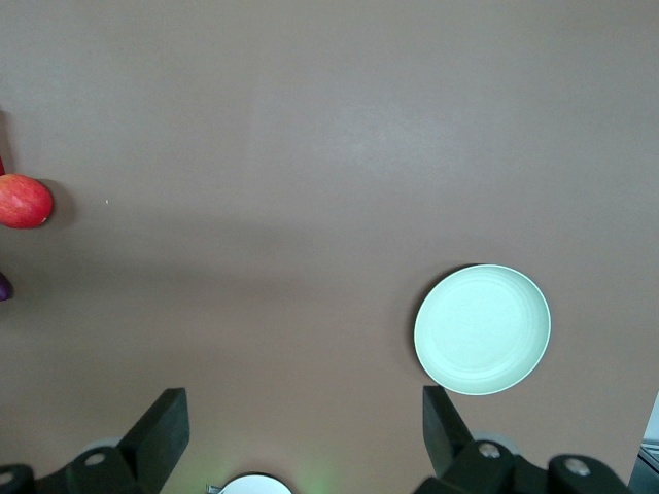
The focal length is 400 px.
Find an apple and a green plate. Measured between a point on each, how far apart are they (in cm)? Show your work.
Apple: pixel (22, 201), depth ≈ 55.3 cm
Green plate: pixel (483, 328), depth ≈ 66.3 cm
Offset across the image ≈ 71.5 cm
Depth offset = 66.3 − 55.3 = 11.0 cm
Total distance = √(offset across the image² + depth offset²) = √(71.5² + 11.0²) = 72.3 cm
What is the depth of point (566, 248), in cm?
64.4
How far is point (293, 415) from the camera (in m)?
0.690
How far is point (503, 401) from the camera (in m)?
0.695
